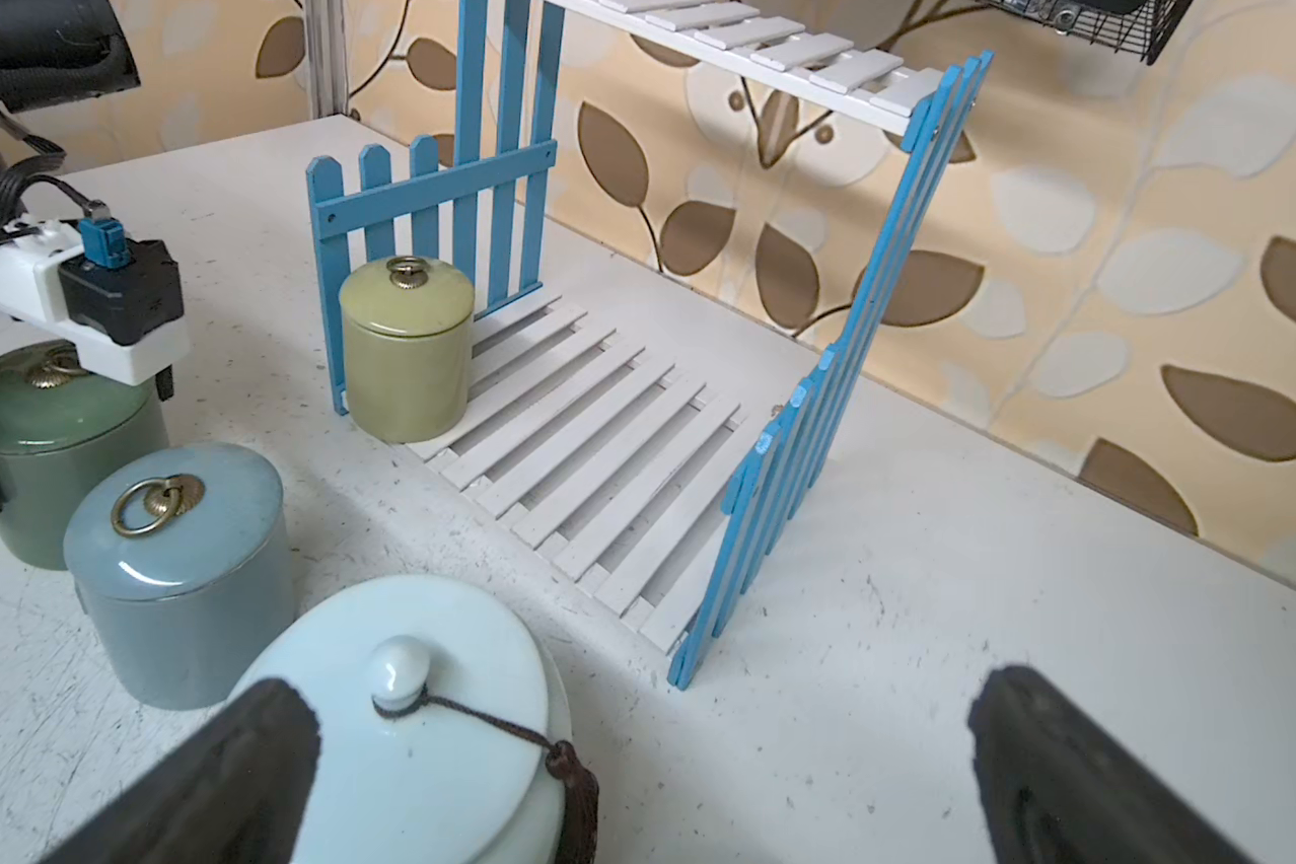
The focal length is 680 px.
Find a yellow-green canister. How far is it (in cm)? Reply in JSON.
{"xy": [404, 299], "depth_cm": 40.6}
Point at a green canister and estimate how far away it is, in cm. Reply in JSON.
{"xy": [59, 426], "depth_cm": 32.2}
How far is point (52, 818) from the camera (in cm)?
27.9
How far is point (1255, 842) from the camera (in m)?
0.363
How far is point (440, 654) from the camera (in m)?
0.237
